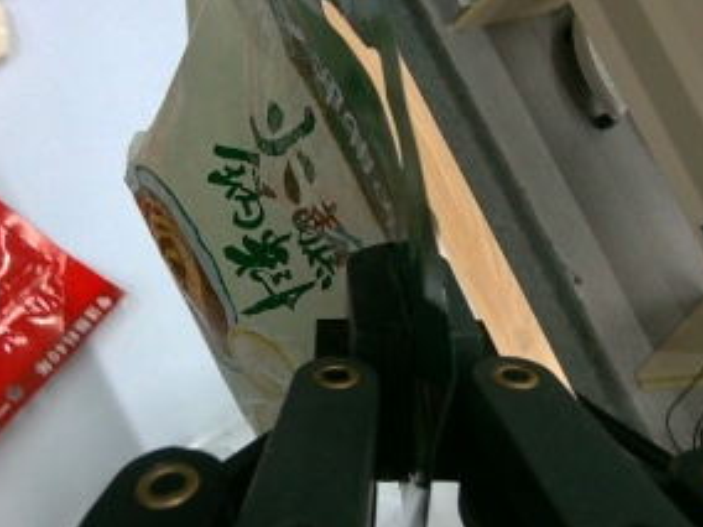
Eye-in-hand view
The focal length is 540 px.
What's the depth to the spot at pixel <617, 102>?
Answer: About 1.73 metres
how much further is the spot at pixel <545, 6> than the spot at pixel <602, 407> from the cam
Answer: About 0.33 metres
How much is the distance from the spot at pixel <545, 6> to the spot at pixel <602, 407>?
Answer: About 1.28 metres
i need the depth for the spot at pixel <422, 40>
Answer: About 1.49 metres
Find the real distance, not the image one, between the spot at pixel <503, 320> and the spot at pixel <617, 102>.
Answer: About 1.51 metres
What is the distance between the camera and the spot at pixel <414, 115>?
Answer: About 0.54 metres
